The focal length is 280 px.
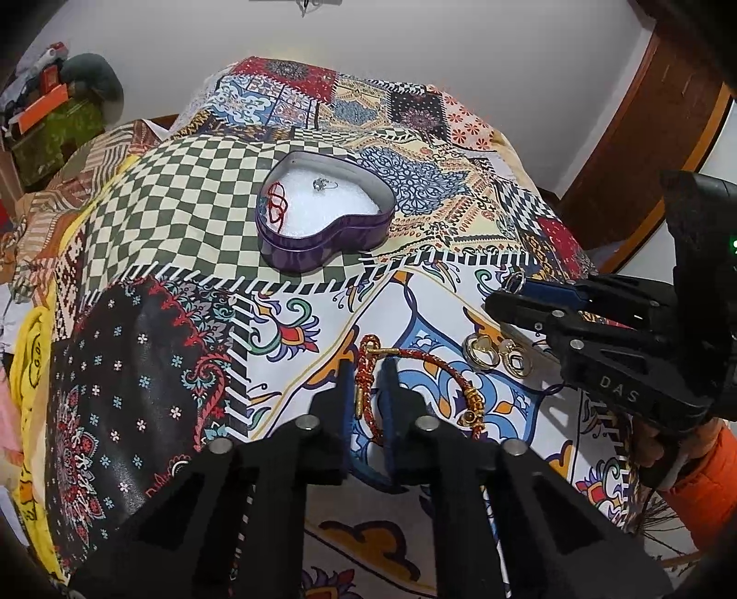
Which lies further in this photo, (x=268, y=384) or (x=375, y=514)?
(x=268, y=384)

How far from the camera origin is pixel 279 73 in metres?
0.459

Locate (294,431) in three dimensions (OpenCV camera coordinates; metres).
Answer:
(-0.022, 0.039, 0.074)

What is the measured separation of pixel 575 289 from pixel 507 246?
2.91 inches

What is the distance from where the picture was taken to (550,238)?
0.310 m

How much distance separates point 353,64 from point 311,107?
89.7cm

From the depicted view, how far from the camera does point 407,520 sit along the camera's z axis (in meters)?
0.080

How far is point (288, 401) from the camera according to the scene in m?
0.119

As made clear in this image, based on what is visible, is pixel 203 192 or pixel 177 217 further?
pixel 203 192

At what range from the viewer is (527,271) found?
196 millimetres

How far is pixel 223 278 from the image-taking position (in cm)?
16.2

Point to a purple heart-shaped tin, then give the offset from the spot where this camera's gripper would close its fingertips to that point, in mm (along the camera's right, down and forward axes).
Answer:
[322, 230], offset (-28, -75, 35)

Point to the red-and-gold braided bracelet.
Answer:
[455,372]

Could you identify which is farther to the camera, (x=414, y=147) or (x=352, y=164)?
(x=414, y=147)

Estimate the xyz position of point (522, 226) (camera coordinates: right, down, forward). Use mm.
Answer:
(178, -82, 290)

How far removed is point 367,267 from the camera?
19.0cm

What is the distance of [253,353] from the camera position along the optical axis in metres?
0.139

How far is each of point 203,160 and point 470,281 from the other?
0.247 metres

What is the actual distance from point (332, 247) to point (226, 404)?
121 mm
